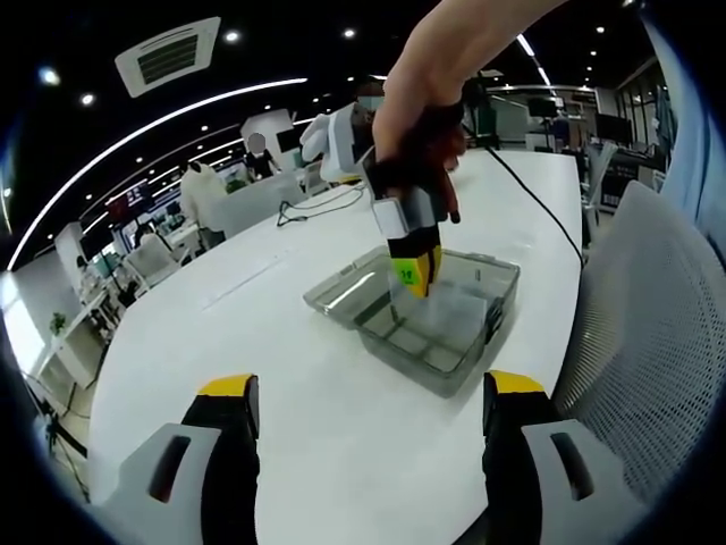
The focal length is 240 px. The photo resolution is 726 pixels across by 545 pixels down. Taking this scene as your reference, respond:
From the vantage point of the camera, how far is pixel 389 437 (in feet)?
0.531

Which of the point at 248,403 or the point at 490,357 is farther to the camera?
the point at 490,357

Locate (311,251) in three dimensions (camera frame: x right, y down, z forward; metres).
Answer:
(-0.135, -0.045, 0.548)

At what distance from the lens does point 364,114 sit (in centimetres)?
17.4

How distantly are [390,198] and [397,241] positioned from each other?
0.037m

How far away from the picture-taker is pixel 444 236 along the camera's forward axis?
444mm

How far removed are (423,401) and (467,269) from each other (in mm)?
173

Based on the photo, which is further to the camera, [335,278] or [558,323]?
[335,278]

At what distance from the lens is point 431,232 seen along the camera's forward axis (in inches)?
7.87

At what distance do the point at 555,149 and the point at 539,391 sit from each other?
6.000 m

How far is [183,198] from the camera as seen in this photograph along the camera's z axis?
1661 millimetres

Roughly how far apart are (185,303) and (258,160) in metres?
3.671

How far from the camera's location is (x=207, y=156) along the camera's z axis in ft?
13.344

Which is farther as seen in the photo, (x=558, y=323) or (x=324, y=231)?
(x=324, y=231)

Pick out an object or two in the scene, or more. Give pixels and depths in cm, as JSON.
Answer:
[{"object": "box", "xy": [437, 328], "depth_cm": 25.4}]

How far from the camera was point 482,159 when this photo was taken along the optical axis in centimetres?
121.0

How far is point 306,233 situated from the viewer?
681 millimetres

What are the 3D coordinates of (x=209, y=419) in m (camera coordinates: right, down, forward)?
(-0.059, 0.055, 0.061)
